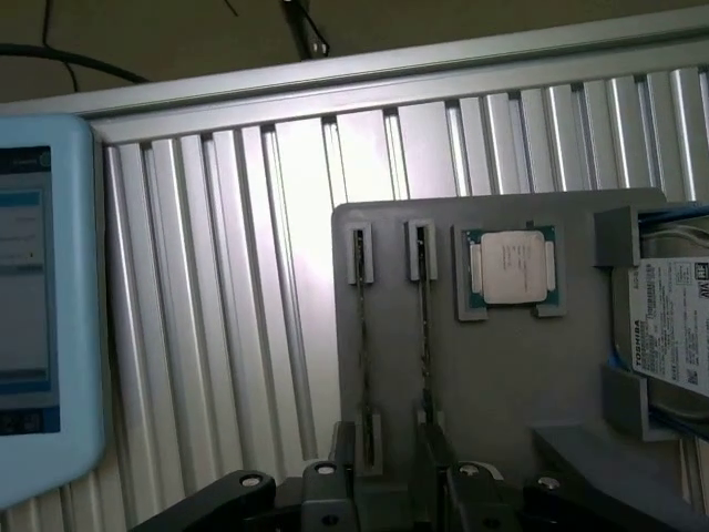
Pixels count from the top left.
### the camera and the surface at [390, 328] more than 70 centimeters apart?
Nope.

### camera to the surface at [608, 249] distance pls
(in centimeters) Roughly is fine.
Somewhere near 25 centimeters.

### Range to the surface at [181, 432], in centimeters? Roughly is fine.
Depth: 28 centimeters.

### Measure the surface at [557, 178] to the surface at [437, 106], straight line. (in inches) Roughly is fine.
Just about 4 inches.

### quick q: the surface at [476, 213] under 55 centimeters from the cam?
Yep.

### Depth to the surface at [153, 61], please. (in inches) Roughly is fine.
47 inches.

